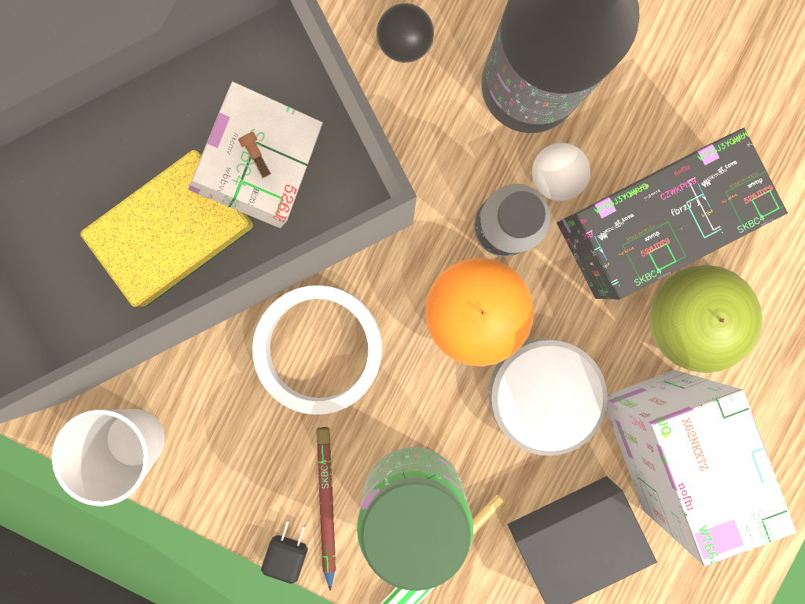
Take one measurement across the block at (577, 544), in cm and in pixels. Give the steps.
Actual size ≈ 8.4 cm
Opposite edges: (528, 569), (635, 517)
Size in the image = √((635 − 528)² + (569 − 517)²) = 119 px
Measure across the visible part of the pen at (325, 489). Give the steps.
Actual size ≈ 12.4 cm
Opposite edges: (322, 427), (330, 589)
Size in the image = √((330 − 322)² + (589 − 427)²) = 162 px
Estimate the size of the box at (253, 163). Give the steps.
Actual size ≈ 8.5 cm
Opposite edges: (235, 208), (279, 102)
Size in the image = √((279 − 235)² + (208 − 102)²) = 115 px
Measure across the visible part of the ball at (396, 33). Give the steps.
Actual size ≈ 4.1 cm
Opposite edges: (376, 33), (433, 33)
Size in the image = 433 − 376 = 57 px
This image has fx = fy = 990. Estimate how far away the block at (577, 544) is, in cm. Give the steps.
Distance = focal length × actual size ÷ size in the image = 990 × 8.4 ÷ 119 = 69.9 cm
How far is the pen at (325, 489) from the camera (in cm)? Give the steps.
Distance = focal length × actual size ÷ size in the image = 990 × 12.4 ÷ 162 = 75.8 cm
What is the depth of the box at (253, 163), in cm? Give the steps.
Distance = focal length × actual size ÷ size in the image = 990 × 8.5 ÷ 115 = 73.2 cm
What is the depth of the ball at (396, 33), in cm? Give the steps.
Distance = focal length × actual size ÷ size in the image = 990 × 4.1 ÷ 57 = 71.2 cm
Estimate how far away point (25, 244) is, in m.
0.750
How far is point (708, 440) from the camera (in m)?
0.600
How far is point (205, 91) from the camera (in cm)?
74.8
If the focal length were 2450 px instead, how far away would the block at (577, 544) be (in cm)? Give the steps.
Distance = focal length × actual size ÷ size in the image = 2450 × 8.4 ÷ 119 = 172.9 cm
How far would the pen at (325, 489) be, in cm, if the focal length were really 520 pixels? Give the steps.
Distance = focal length × actual size ÷ size in the image = 520 × 12.4 ÷ 162 = 39.8 cm
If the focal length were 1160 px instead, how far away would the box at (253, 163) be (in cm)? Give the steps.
Distance = focal length × actual size ÷ size in the image = 1160 × 8.5 ÷ 115 = 85.7 cm
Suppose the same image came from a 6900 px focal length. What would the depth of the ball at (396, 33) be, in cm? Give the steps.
Distance = focal length × actual size ÷ size in the image = 6900 × 4.1 ÷ 57 = 496.3 cm
